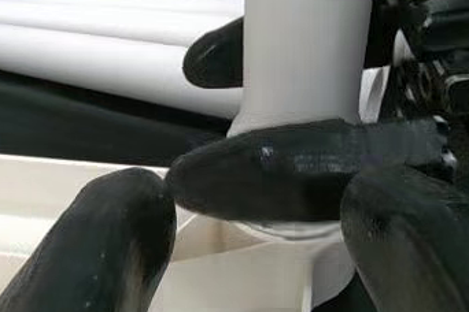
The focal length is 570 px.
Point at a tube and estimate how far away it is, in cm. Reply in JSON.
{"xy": [129, 69], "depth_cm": 30.2}
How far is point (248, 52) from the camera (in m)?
0.138
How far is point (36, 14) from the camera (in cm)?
36.1
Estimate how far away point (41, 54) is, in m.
0.334
